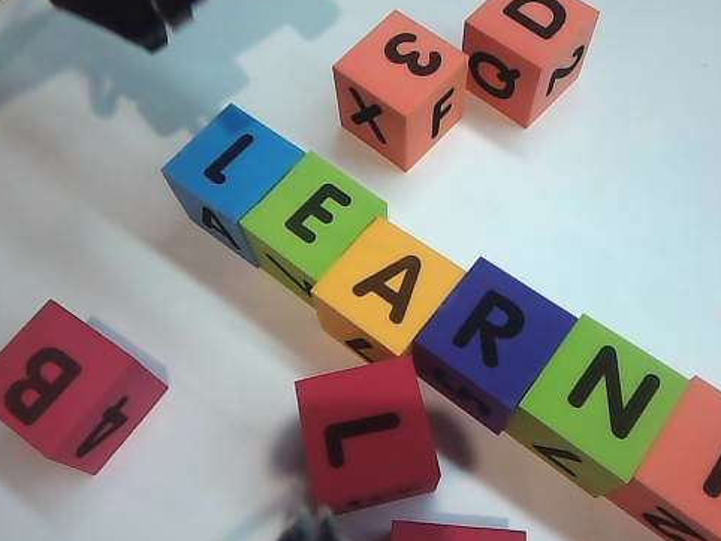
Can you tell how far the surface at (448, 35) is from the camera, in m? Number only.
0.422
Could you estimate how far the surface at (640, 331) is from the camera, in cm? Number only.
33.5
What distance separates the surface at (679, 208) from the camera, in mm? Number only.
362
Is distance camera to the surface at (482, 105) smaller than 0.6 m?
yes
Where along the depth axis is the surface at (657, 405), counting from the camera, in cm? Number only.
27.0
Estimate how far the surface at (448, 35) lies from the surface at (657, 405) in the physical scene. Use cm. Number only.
25.9
